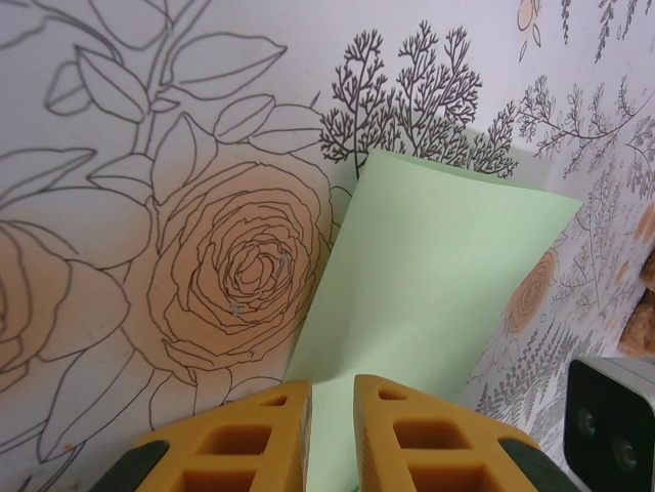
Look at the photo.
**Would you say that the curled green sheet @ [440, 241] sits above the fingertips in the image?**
Yes

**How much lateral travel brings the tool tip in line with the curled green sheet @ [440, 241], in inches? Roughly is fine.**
Right: 1 inch

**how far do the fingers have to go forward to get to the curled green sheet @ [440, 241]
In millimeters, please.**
Approx. 23 millimeters

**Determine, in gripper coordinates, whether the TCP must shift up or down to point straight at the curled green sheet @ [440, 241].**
Up

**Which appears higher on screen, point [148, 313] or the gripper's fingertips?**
Point [148, 313]

